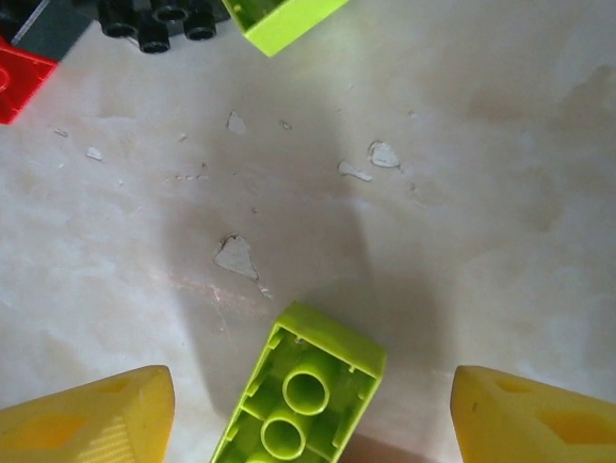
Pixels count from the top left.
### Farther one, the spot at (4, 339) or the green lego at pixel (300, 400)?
The farther one is the spot at (4, 339).

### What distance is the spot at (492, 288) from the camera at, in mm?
Around 119 millimetres.

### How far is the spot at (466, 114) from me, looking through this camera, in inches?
About 4.6 inches from the camera.

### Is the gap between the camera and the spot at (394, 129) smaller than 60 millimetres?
No.

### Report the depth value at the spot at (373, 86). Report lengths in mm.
Its depth is about 121 millimetres.

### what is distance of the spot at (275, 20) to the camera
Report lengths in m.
I'd estimate 0.105 metres.

